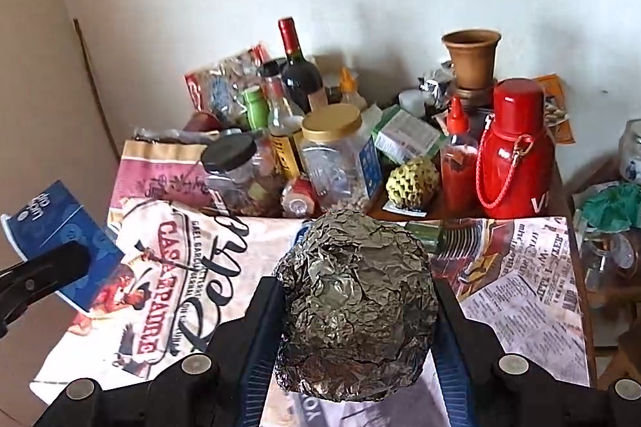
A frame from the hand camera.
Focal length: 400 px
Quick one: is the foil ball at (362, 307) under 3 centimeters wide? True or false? False.
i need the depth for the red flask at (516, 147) 42.9 centimeters.
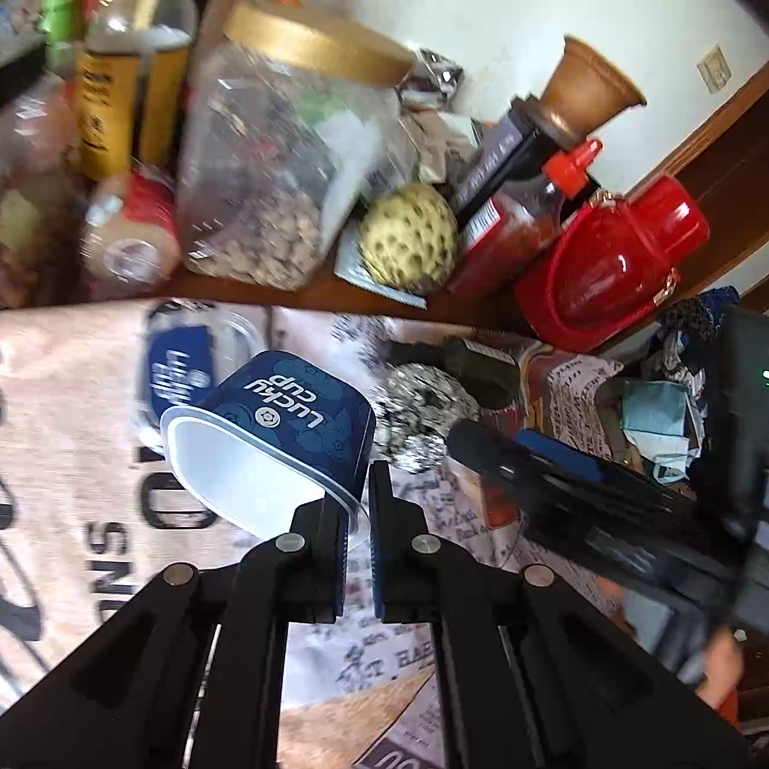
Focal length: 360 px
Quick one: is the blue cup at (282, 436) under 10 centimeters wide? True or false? True.
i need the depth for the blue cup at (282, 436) 10.0 centimeters.
